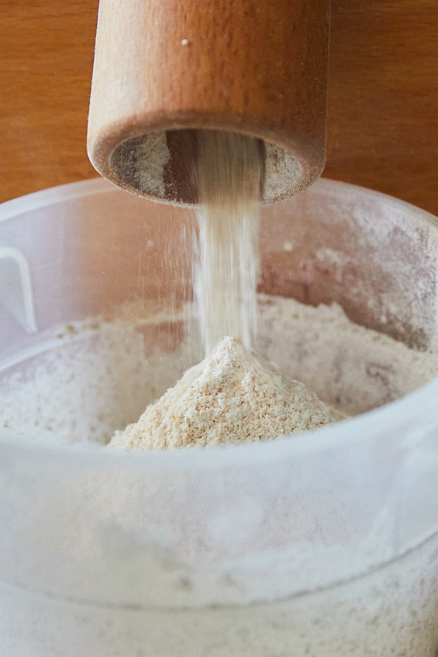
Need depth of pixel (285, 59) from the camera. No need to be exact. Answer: 327 millimetres.
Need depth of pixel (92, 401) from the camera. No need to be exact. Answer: 456 millimetres.
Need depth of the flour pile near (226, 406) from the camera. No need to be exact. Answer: 373 millimetres.
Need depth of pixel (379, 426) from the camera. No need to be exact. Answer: 297 millimetres.
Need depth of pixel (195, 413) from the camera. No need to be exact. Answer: 370 millimetres.
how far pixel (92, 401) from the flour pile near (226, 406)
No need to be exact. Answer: 101 millimetres.
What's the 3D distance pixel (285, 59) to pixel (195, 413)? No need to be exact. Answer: 127 millimetres.
